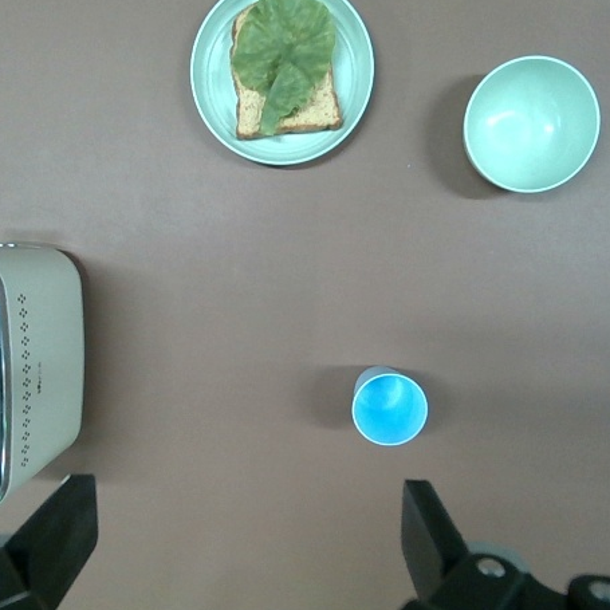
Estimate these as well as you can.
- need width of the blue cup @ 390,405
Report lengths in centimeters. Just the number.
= 8.4
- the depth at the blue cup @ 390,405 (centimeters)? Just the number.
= 59.5
